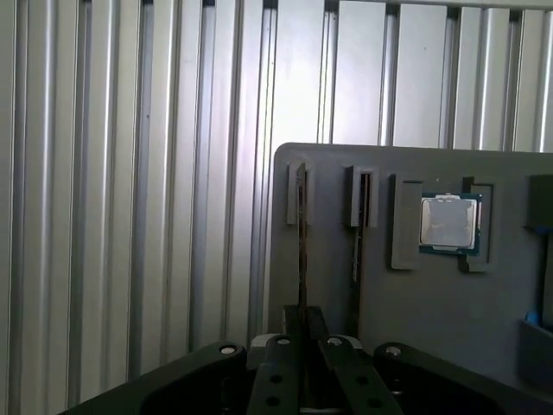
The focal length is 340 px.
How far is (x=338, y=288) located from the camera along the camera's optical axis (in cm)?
21.5

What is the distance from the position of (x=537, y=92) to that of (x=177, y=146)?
0.764 feet

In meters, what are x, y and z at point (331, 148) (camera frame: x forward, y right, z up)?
(0.212, 0.034, 0.039)

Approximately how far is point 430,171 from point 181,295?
0.18 meters

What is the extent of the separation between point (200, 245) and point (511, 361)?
0.21 meters

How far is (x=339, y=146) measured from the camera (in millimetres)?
212

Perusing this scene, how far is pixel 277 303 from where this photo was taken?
8.54 inches

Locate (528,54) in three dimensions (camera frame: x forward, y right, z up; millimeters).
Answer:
(216, 160, 100)

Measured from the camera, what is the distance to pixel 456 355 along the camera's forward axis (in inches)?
8.51

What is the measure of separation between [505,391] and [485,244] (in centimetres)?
14.1

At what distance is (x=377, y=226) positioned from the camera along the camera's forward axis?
0.21 metres

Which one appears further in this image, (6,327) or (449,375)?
(6,327)

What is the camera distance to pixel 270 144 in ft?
0.71

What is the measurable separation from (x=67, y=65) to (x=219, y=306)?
0.601ft

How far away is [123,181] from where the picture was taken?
0.22 m

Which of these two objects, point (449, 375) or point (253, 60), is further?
point (253, 60)

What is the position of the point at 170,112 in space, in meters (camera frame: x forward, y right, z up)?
(0.218, -0.068, 0.063)

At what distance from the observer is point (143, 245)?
22.1 centimetres

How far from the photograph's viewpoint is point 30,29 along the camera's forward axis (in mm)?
217

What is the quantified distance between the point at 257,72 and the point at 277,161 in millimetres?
59
